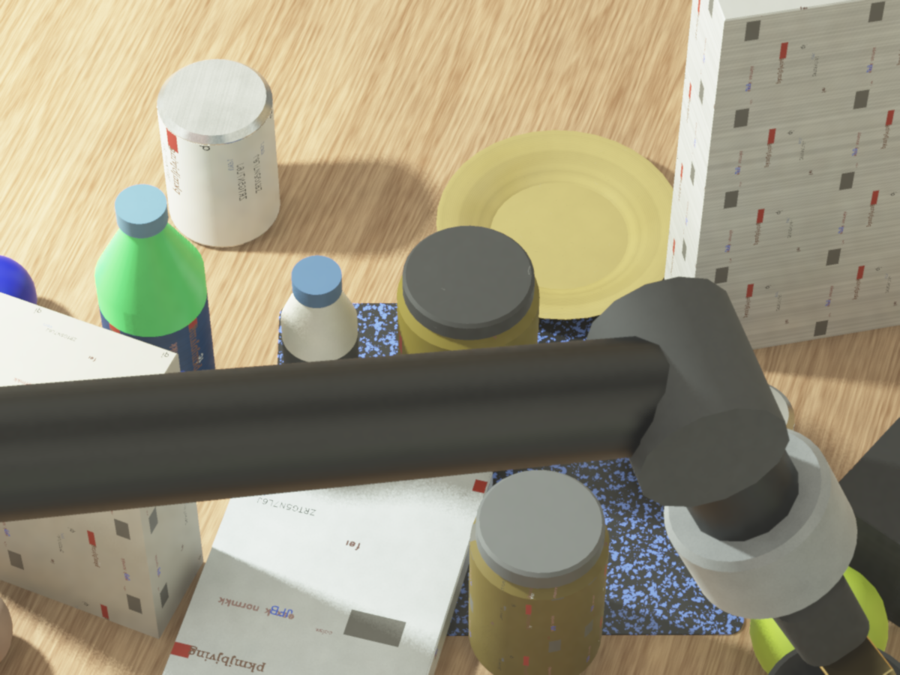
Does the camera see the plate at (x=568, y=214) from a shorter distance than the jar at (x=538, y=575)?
no
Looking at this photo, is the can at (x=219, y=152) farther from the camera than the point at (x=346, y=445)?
yes
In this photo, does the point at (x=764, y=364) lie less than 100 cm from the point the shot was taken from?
no
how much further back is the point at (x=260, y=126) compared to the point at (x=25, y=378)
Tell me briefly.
25 cm farther.
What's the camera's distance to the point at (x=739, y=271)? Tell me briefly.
It's 171 cm away.
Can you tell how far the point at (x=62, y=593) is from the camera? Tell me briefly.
166 cm or so.
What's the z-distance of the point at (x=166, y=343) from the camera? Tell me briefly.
The camera is 164 cm from the point at (x=166, y=343).
